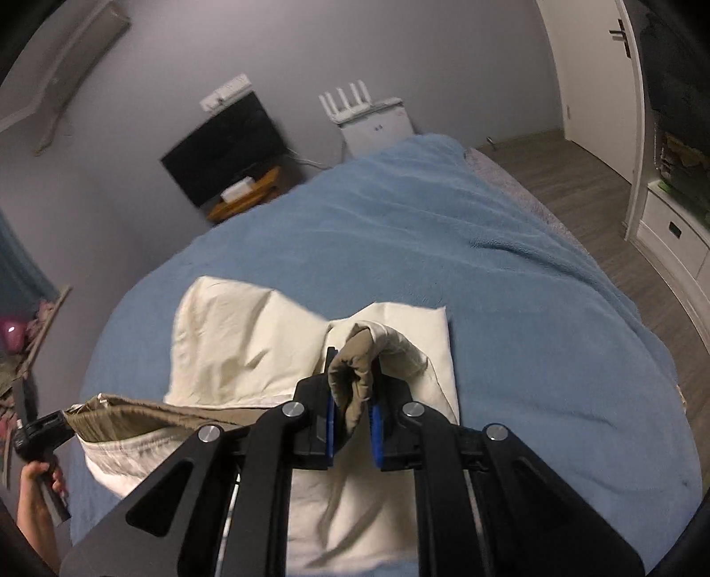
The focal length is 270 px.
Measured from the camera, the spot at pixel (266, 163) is 131 cm away.
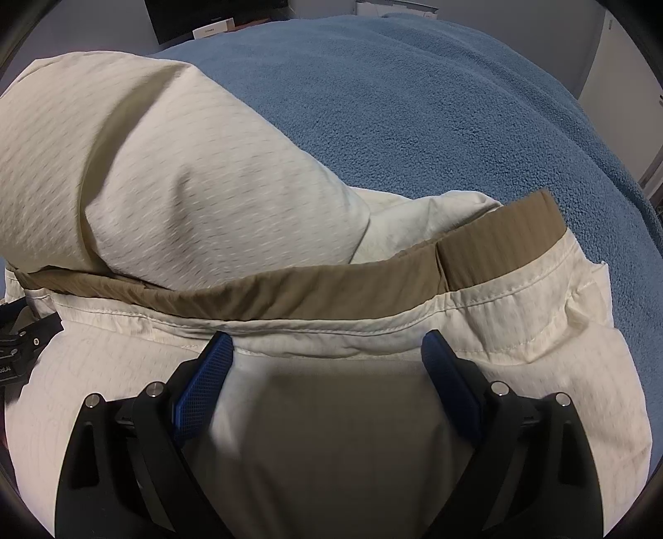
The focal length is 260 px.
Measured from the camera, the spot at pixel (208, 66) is 26 cm away.
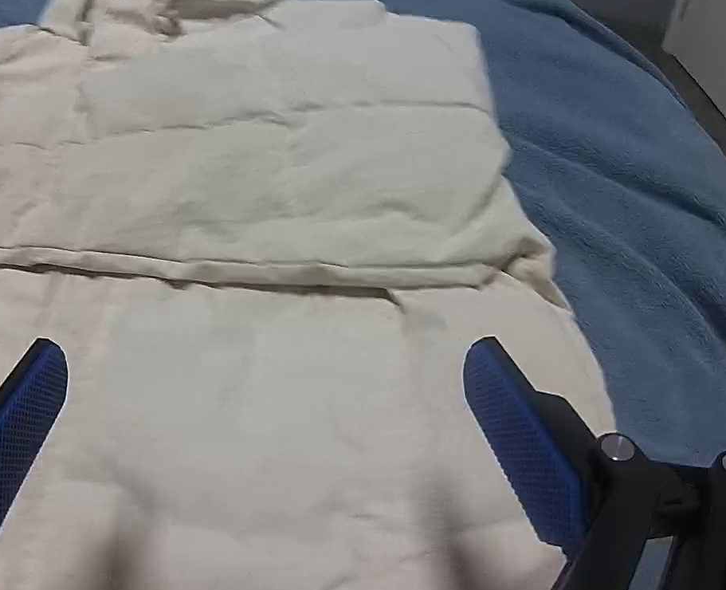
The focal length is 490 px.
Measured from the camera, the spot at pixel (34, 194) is 23 cm away.
